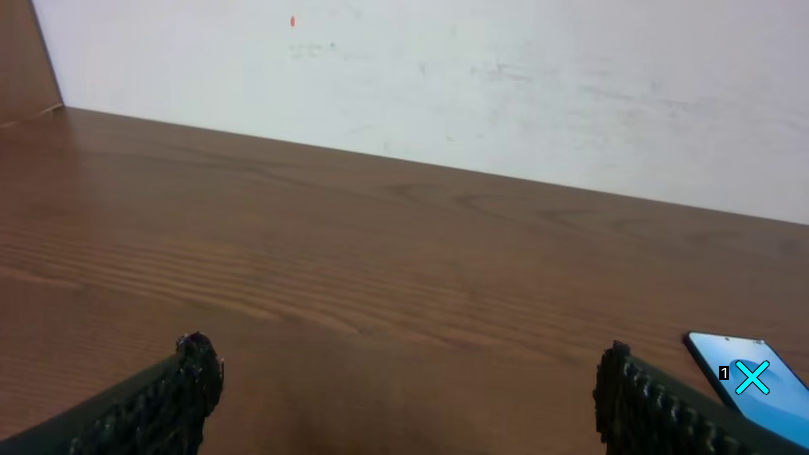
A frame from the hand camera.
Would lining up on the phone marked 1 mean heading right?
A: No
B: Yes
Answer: B
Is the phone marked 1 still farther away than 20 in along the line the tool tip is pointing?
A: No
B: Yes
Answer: A
